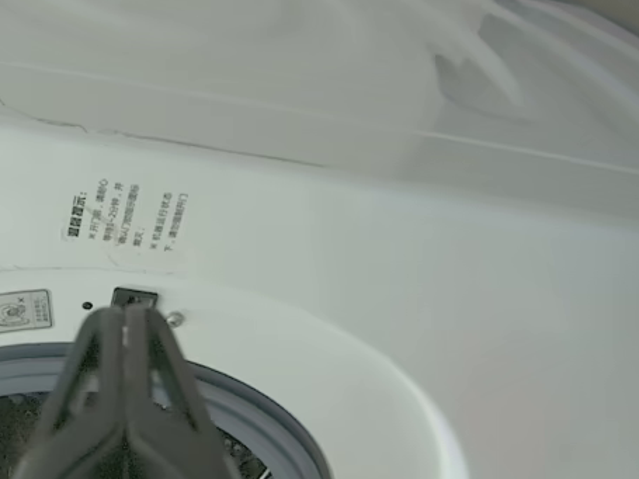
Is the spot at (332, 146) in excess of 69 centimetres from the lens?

No.

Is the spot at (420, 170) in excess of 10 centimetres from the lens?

Yes.

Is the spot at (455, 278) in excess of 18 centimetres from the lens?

Yes.

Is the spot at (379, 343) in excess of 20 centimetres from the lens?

Yes.

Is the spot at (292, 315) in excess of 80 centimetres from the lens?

No.

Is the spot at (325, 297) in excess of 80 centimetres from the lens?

No.

